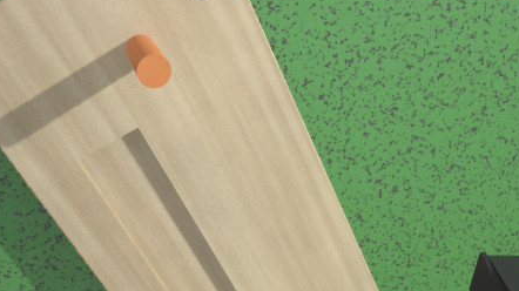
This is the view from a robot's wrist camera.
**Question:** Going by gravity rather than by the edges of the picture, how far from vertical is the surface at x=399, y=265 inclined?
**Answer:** Around 90°.

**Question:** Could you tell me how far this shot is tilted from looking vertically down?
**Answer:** Around 28°.

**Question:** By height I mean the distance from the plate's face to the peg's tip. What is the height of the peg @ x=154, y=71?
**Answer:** Around 25 millimeters.

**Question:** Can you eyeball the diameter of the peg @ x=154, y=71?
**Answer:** Around 7 millimeters.

